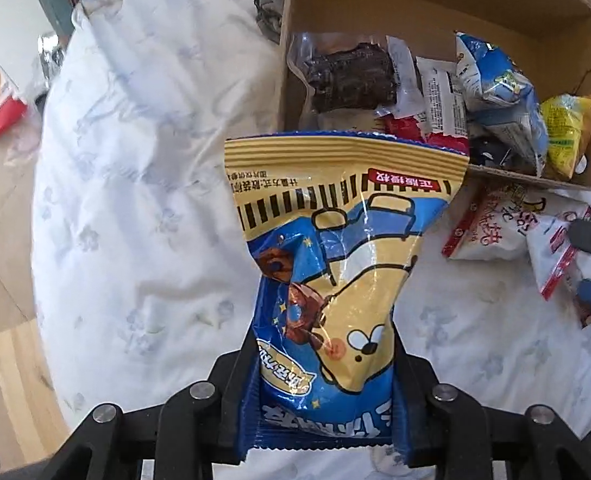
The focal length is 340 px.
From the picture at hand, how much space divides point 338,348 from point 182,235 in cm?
17.0

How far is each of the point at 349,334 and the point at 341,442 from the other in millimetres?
34

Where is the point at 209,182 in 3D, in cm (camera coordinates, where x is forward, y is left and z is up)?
(23.8, 6.3, 4.2)

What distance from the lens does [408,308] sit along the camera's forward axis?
226 mm

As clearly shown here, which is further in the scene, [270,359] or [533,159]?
[533,159]

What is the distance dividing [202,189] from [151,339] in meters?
0.111

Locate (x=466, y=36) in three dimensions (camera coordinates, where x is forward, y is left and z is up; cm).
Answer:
(21.0, -13.6, 16.8)

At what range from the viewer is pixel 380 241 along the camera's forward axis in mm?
86

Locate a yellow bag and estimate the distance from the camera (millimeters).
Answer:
[567,132], 194 millimeters

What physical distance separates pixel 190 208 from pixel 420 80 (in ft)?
0.681

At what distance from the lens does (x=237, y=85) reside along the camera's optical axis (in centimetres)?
26.7

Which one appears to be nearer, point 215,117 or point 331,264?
point 331,264

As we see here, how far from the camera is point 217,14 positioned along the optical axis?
0.297 meters

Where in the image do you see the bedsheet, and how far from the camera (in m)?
[146,200], 0.227 m

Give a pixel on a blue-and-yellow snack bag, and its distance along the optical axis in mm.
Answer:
[337, 271], 88 mm

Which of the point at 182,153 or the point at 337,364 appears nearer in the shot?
the point at 337,364

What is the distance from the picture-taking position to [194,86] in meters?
0.266

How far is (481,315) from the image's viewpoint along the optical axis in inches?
8.92

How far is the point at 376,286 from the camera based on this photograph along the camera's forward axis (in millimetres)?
83

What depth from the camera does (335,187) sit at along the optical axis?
0.095 m

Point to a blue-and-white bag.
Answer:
[494, 81]
